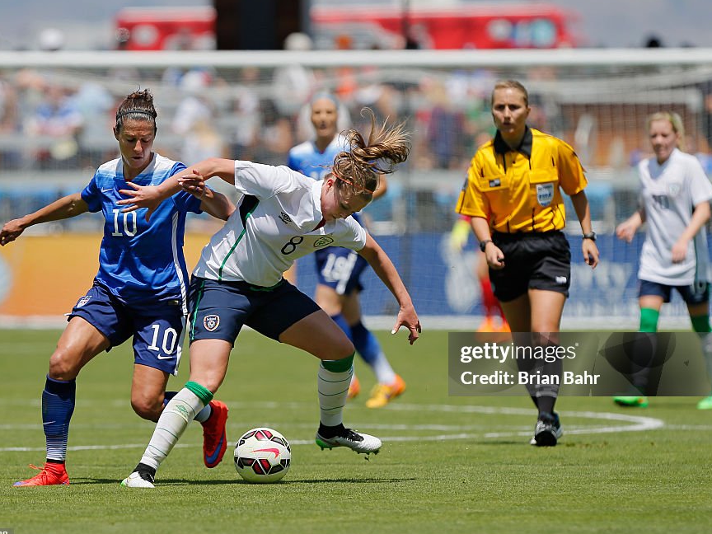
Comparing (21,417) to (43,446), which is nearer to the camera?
(43,446)

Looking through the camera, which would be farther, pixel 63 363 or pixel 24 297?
pixel 24 297

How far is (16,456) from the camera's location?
16897 mm

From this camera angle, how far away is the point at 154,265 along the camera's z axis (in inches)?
583

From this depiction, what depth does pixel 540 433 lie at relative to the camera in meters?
17.4

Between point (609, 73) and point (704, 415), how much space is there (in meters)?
22.9

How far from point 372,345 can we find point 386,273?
32.2 ft

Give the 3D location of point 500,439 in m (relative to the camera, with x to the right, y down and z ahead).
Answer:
(0.99, 1.18, 18.68)

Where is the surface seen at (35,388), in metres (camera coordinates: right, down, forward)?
(-3.15, 1.19, 26.93)

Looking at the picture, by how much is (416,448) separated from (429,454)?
71 centimetres

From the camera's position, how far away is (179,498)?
12.8 meters

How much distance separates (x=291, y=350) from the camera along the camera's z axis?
37.8 m

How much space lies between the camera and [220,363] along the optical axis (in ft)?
45.7

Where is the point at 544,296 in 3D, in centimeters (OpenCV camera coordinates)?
(125, 19, 1815)

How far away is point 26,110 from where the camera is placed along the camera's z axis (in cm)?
4555

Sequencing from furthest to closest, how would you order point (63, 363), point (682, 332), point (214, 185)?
1. point (214, 185)
2. point (682, 332)
3. point (63, 363)

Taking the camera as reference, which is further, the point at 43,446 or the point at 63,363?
the point at 43,446

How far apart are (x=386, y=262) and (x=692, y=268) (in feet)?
28.1

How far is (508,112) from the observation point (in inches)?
705

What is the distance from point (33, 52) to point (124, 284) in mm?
31960

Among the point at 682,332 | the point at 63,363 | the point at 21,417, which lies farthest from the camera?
the point at 682,332

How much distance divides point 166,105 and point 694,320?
22.1 m

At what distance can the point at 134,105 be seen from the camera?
47.5 feet
